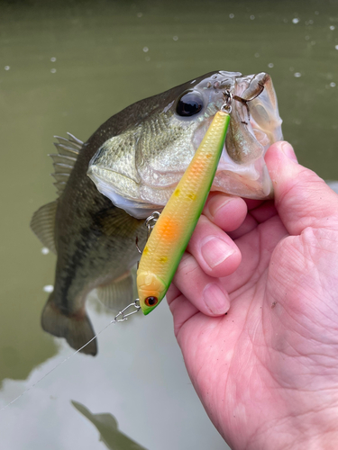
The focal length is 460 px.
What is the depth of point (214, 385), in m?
0.254
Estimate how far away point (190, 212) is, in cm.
23.4
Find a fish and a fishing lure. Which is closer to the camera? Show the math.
Fish: pixel (141, 186), depth ≈ 26.8 cm
Fishing lure: pixel (179, 217), depth ≈ 23.3 cm
Depths: 23.3 < 26.8
Closer: fishing lure
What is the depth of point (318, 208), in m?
0.255
